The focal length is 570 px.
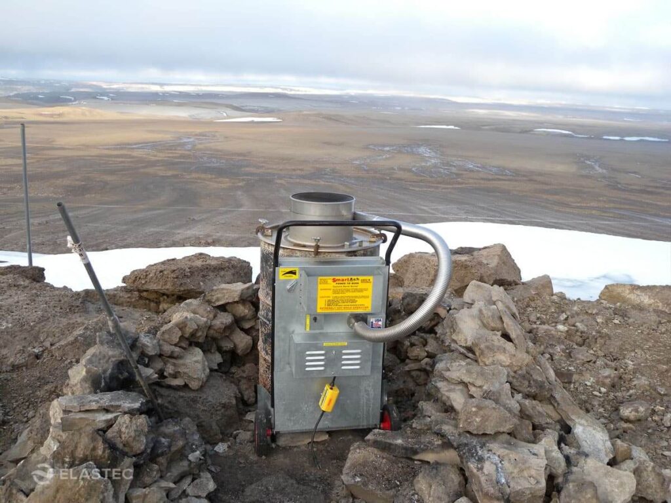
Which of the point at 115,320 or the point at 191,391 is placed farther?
the point at 191,391

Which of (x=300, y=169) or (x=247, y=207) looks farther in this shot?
(x=300, y=169)

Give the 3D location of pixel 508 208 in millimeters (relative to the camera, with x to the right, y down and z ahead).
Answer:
(5862, -1452, 19234)

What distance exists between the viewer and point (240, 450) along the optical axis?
4.20 metres

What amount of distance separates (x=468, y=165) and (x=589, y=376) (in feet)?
85.0

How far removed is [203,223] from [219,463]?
38.6 ft

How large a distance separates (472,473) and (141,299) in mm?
4513

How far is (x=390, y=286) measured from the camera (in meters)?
7.45

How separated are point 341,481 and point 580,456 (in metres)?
1.52

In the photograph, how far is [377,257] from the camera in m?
4.09

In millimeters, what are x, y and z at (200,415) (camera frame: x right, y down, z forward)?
(-1026, 1250, 4332)

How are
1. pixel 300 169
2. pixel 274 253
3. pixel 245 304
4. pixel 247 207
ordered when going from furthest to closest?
pixel 300 169
pixel 247 207
pixel 245 304
pixel 274 253

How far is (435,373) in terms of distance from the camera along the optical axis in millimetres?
4516

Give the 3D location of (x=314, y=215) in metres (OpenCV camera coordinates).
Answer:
(-0.15, -0.26, 4.09)

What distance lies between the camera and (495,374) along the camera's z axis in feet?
13.5

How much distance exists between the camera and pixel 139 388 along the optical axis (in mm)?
4055

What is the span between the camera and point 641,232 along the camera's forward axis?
1703 cm

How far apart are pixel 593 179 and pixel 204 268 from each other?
2515 centimetres

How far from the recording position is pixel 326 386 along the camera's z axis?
3.98 meters

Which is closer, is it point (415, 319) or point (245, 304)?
point (415, 319)

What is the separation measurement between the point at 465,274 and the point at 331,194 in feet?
8.84

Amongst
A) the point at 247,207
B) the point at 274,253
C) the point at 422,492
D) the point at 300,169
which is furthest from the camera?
the point at 300,169

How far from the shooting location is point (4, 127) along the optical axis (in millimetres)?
36156
